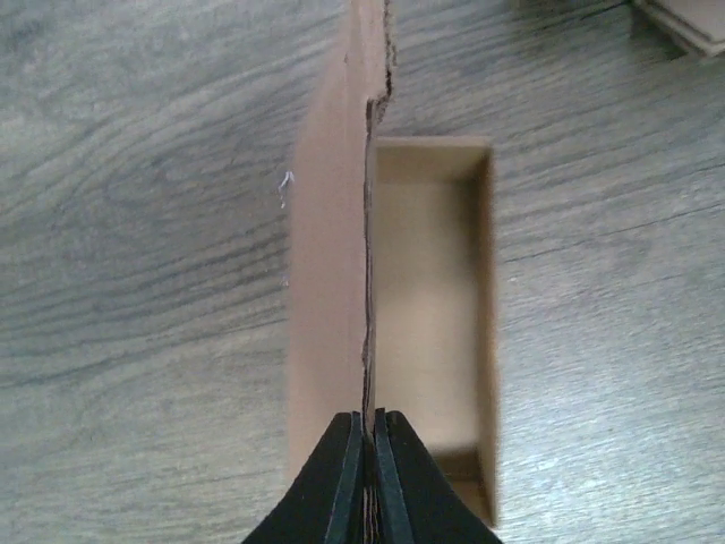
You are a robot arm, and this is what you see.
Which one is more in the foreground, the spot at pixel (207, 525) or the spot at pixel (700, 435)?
The spot at pixel (700, 435)
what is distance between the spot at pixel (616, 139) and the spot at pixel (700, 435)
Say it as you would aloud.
Six inches
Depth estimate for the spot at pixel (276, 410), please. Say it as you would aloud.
Ten inches
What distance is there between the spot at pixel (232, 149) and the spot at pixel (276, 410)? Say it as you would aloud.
Six inches
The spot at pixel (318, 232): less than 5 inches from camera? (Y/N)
N
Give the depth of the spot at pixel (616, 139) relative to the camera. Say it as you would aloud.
Ten inches
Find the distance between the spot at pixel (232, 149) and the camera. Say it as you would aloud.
Eleven inches
